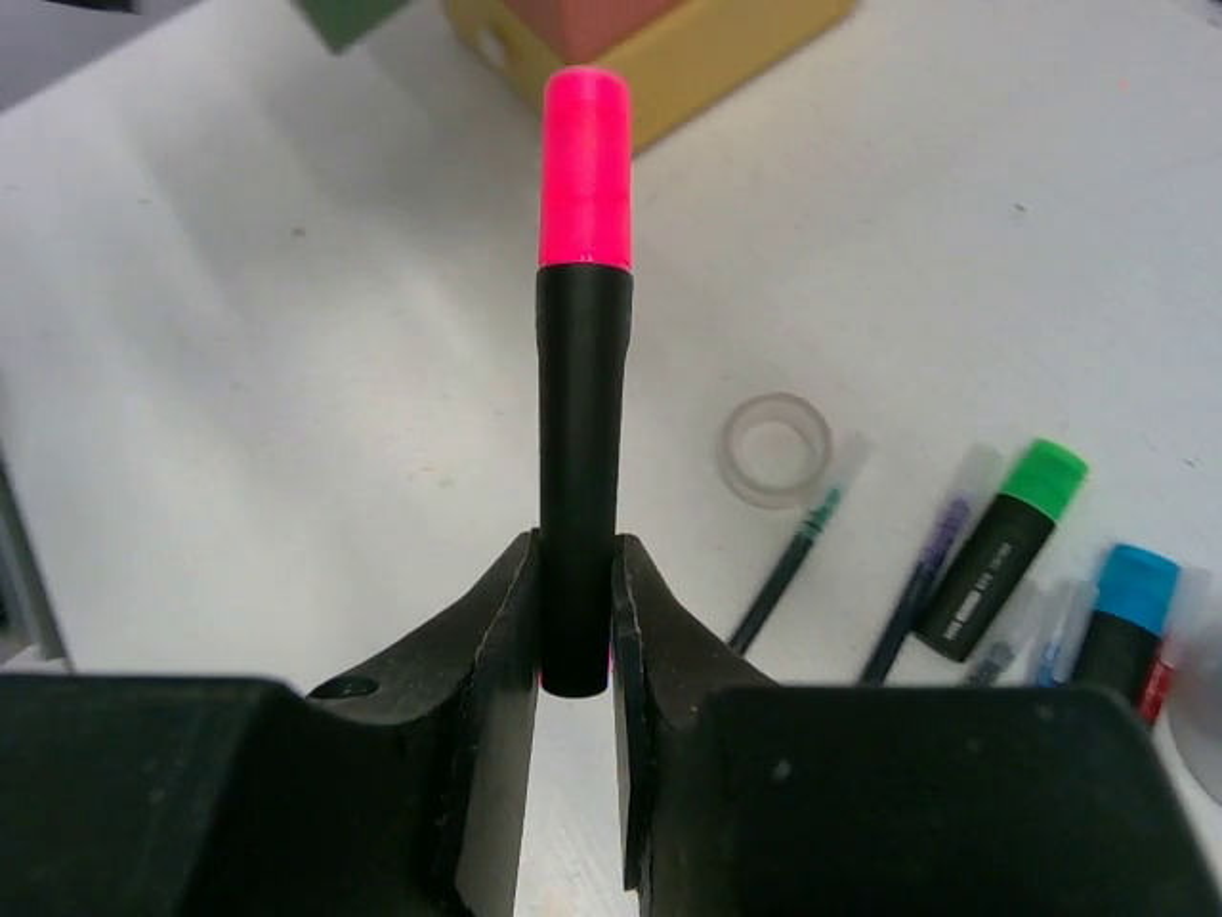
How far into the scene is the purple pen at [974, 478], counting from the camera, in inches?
Somewhere near 13.4 inches.

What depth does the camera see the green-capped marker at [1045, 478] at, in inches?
Estimated at 12.7 inches.

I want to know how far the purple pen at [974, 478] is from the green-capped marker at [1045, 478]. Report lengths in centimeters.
They're about 2.9 centimeters apart.

